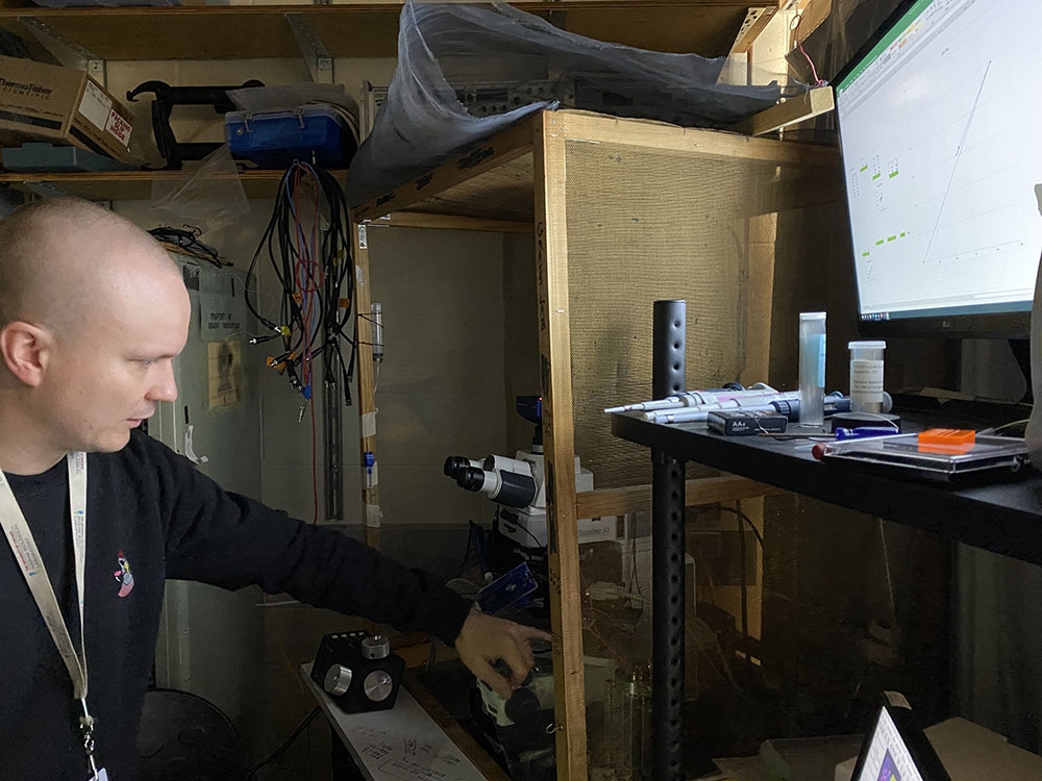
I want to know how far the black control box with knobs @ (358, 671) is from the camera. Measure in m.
1.8 m.
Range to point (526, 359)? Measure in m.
2.5 m.
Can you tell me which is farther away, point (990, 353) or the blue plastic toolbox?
The blue plastic toolbox.
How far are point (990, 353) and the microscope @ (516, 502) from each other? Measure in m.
0.8 m.
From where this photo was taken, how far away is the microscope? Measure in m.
1.6 m.
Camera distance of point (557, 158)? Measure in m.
1.2 m.
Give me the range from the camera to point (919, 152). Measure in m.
1.2 m.
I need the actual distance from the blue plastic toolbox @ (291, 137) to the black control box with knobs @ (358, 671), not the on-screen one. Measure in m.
1.2 m.
